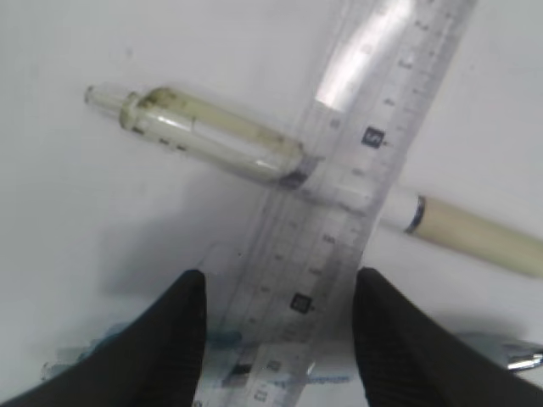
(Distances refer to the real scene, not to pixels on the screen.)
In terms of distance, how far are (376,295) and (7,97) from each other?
4.47 inches

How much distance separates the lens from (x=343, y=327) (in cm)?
12.4

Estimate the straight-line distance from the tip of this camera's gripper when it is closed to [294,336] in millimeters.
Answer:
13

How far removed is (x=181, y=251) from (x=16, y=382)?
6.8 cm

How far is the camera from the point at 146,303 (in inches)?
4.95

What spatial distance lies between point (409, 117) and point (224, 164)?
0.053m

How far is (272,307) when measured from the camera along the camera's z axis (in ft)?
0.404

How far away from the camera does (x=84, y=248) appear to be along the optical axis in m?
0.124

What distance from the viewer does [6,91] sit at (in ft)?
0.389

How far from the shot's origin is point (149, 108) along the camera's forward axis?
0.112 meters

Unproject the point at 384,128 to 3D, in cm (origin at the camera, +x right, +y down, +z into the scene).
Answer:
(3.1, -1.7, 11.5)

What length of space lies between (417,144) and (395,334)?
0.054m

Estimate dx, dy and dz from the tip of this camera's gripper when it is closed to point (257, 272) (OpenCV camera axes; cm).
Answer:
(-0.7, -0.7, 0.2)

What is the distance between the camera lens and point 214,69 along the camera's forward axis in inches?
4.54

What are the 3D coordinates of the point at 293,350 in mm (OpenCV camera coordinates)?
(6, 48, 125)

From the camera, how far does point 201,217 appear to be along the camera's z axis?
121mm

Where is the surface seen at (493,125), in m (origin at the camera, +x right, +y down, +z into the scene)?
(0.060, -0.017, 0.114)

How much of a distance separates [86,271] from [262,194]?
5.7cm

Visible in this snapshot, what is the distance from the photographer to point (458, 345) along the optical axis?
80mm

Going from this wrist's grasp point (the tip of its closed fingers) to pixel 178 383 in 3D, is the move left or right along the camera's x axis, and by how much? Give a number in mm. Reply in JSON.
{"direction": "left", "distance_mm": 23}

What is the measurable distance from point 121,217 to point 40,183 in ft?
0.083

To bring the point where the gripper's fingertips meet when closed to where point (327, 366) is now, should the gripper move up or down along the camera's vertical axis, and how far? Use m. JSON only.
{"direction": "down", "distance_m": 0.021}
